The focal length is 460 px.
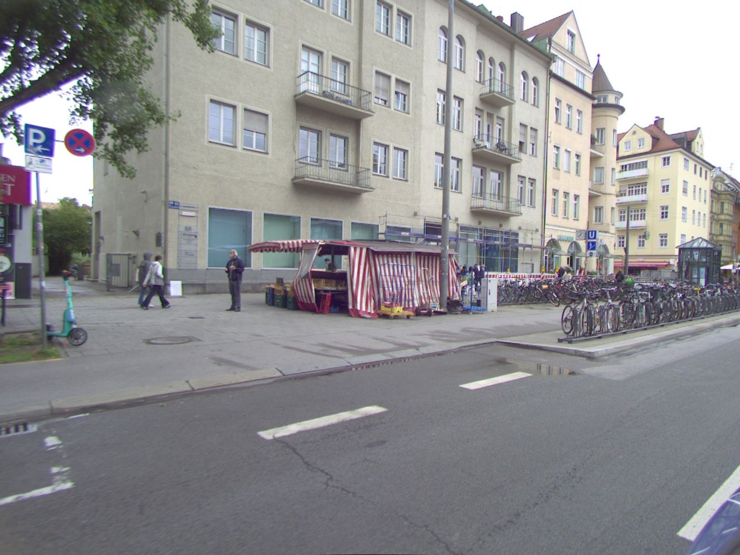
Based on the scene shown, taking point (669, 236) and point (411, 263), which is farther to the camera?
point (669, 236)

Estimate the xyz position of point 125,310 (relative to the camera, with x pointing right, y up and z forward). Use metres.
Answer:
(-7.03, -0.91, 13.28)

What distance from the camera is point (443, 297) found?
1468 cm

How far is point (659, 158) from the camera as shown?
62.5 m

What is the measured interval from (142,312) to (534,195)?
106 ft

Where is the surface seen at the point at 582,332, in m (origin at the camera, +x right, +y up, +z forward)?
(5.18, -1.29, 11.13)

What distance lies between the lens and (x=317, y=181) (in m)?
22.4

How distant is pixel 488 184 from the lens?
109 feet

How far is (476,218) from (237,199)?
17543 mm

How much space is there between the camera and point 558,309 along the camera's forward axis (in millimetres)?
17117

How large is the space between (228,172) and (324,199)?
5163 millimetres

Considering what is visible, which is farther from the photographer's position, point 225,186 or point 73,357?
point 225,186

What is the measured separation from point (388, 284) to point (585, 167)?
35.9m

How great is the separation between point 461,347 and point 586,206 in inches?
1538

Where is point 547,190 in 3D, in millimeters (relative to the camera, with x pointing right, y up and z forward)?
(14673, 6952, 37755)

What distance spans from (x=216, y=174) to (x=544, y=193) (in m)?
27.7

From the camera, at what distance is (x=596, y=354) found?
8482mm

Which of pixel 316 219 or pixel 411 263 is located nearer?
pixel 411 263

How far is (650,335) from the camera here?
10.5 meters

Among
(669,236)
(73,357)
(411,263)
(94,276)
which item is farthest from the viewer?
(669,236)

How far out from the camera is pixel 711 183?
69332 millimetres

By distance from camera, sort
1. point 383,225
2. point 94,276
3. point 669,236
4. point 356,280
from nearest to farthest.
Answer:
point 356,280
point 383,225
point 94,276
point 669,236

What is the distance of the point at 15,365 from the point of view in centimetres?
635
